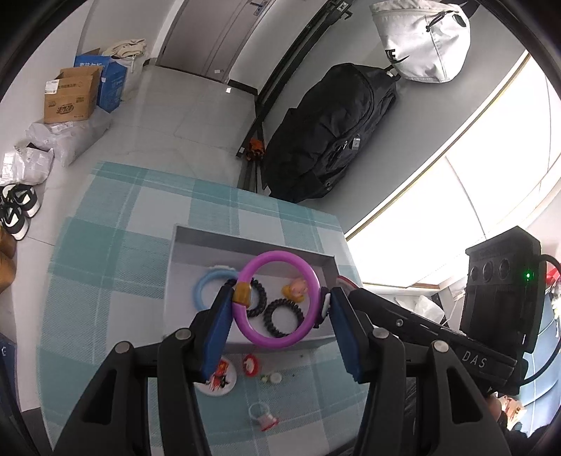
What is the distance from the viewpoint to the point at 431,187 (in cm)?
40.9

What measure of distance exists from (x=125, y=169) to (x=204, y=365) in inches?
11.38

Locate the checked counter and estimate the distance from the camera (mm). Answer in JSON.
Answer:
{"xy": [106, 280], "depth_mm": 154}

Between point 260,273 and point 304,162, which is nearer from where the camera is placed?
point 260,273

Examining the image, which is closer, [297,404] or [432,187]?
[297,404]

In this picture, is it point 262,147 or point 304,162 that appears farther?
point 262,147

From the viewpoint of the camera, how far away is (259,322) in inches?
8.66

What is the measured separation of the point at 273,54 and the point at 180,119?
1.392m

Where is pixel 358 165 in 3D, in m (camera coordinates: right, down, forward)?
(0.205, -0.195, 0.518)

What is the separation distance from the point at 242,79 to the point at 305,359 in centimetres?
249.5

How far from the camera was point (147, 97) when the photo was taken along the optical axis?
1.041m

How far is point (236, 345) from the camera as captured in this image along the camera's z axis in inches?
5.74

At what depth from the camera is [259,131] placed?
126.7cm

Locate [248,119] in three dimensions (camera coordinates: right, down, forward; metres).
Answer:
(-0.257, -0.955, 1.525)

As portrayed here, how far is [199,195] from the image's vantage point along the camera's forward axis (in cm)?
28.3

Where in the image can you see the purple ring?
[278, 299]

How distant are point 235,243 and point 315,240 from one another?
18.2 cm

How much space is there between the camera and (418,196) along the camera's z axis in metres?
0.434

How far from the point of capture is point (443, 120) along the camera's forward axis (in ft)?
0.989

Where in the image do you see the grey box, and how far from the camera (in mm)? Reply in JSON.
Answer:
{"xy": [182, 246], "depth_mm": 191}
